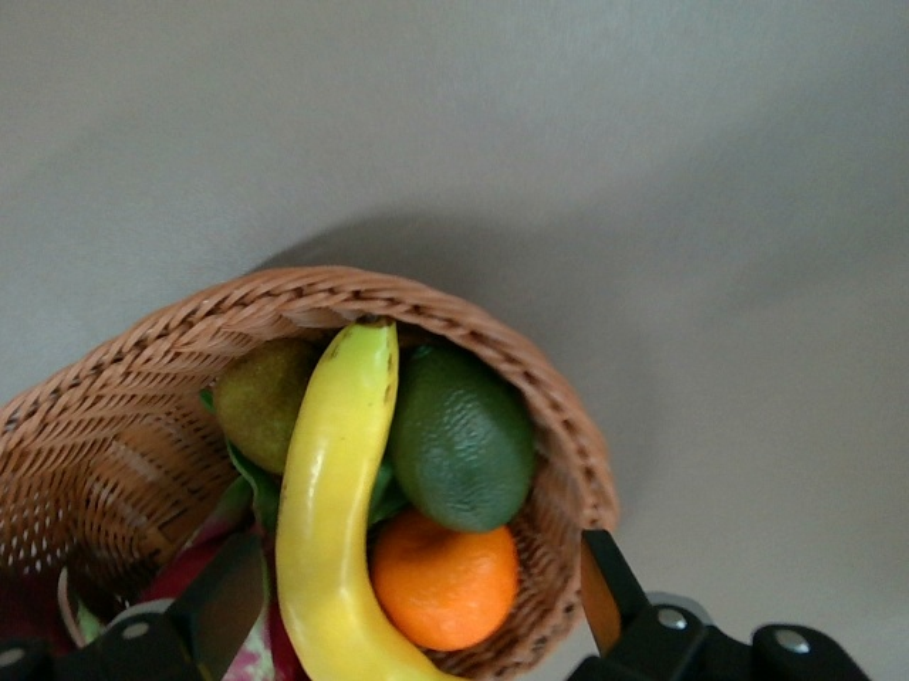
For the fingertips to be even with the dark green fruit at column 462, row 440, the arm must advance 2.4 in.
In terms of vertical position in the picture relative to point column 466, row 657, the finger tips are further up.
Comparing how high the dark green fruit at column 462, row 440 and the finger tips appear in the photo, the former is higher.
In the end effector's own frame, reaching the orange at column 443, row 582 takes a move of 0.2 in to the right, 2.2 in down and 3.0 in forward.
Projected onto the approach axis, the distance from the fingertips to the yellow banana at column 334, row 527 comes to 2.0 in.
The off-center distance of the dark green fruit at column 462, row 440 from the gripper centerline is 0.5 in to the right.
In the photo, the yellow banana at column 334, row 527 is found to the left of the gripper.
